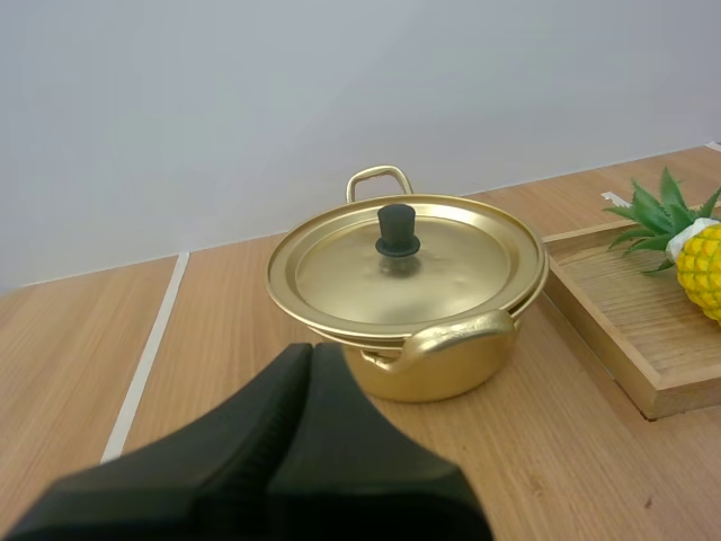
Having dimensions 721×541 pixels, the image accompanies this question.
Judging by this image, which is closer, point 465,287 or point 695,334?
point 465,287

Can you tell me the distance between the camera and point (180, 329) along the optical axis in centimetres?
36.9

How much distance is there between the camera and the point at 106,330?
0.38 meters

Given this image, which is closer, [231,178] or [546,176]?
[231,178]

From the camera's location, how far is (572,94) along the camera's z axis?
0.45 metres

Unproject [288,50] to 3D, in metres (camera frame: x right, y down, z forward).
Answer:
(-0.070, -0.194, 0.385)

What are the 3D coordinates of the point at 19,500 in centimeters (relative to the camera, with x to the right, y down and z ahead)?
(-20.3, 13.5, 25.4)

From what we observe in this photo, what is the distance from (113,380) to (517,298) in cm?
29.7

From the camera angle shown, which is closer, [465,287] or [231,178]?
[465,287]

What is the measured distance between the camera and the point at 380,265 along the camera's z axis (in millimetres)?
268

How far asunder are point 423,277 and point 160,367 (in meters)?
0.22

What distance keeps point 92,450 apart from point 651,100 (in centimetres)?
59.4

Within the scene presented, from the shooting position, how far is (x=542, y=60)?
1.391ft

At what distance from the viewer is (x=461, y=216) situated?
1.034ft

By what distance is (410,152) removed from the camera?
456 mm

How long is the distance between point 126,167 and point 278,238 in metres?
0.16

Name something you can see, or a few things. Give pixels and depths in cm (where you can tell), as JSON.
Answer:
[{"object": "black knob", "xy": [397, 231], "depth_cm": 26.6}, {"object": "gold pot", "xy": [434, 355]}]

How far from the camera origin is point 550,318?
31.4cm
